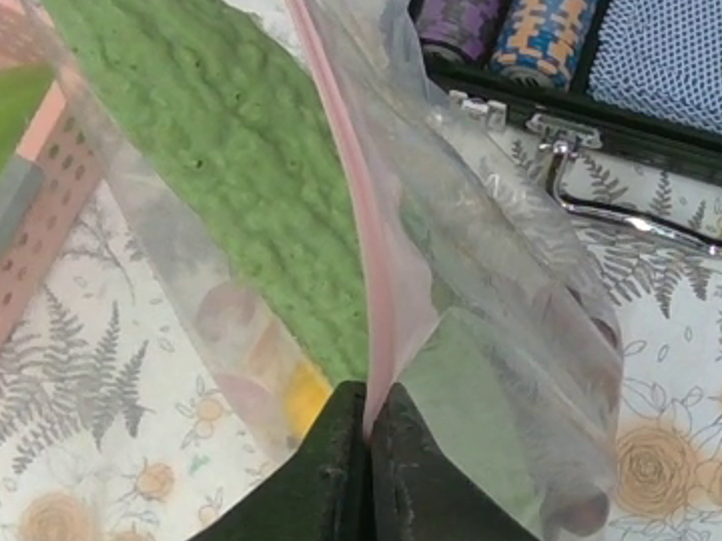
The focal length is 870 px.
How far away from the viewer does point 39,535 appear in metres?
0.429

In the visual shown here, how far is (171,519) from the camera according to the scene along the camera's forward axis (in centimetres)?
42.1

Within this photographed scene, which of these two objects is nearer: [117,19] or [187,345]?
[117,19]

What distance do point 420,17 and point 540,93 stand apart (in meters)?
0.071

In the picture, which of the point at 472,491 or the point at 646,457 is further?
the point at 646,457

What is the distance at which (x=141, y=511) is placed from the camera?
42.5cm

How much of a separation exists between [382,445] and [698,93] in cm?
35.0

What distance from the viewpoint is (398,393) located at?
135 mm

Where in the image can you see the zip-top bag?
[480,265]

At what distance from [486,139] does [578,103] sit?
45 millimetres

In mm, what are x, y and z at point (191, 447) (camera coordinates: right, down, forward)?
(-84, 88, 429)

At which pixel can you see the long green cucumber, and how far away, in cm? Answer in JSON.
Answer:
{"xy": [199, 107], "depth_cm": 17.0}

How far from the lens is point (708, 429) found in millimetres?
395

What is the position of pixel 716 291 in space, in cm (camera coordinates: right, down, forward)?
(17.0, 1.0, 41.0)

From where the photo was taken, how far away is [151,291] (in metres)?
0.451

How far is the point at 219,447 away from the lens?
427mm

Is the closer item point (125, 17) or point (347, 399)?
point (347, 399)

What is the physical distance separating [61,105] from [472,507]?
0.357m

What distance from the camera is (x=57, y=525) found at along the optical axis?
42.9cm
